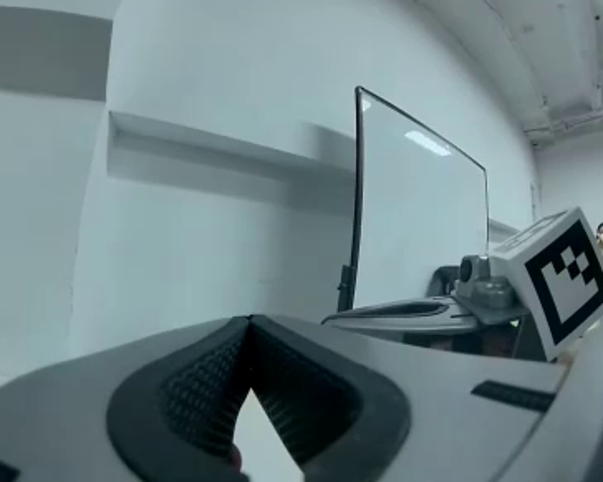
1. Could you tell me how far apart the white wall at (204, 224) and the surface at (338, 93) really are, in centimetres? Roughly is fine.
about 72 cm
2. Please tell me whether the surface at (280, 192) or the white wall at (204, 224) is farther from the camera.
the surface at (280, 192)
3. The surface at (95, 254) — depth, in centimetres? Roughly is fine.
about 58 cm
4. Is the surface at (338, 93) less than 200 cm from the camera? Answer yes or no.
yes
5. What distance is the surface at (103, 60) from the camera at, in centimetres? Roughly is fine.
about 35 cm
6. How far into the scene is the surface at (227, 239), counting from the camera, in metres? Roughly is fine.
about 0.82 m
